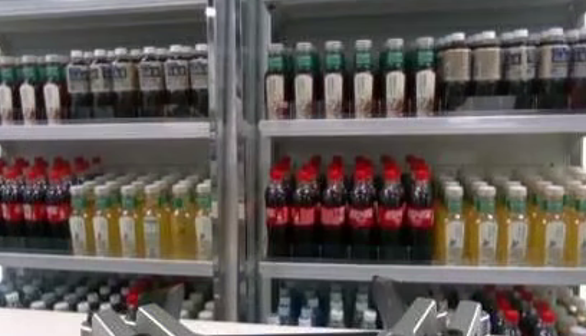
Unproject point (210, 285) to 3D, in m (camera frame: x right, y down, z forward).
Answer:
(-0.250, 0.353, 1.409)

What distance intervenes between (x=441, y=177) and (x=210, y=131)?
0.615 metres

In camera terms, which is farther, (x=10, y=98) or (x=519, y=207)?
(x=10, y=98)

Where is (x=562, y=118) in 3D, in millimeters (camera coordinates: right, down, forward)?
(602, -109, 1098)

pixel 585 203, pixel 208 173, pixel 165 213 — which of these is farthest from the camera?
pixel 208 173

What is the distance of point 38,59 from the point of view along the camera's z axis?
4.247 ft

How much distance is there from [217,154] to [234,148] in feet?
0.137

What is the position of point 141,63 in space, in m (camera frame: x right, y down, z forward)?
(-0.398, -0.271, 1.240)

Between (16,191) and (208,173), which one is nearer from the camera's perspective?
(16,191)

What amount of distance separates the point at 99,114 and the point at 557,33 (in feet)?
3.781

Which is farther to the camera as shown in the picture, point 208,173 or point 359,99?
point 208,173

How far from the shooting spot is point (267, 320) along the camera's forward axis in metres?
1.235

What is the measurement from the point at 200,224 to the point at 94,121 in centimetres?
41.4

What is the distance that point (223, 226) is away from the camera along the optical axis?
111.5 centimetres

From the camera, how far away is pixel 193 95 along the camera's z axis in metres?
1.256

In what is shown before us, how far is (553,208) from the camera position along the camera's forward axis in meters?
1.113

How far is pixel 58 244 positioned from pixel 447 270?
1.032 m

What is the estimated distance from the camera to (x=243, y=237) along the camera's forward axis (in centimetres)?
112.0

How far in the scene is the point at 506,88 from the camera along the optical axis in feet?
3.810

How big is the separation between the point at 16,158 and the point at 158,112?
658mm

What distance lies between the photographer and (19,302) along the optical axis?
1320mm

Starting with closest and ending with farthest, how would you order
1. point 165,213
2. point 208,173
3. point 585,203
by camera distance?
1. point 585,203
2. point 165,213
3. point 208,173

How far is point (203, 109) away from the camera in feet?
4.110
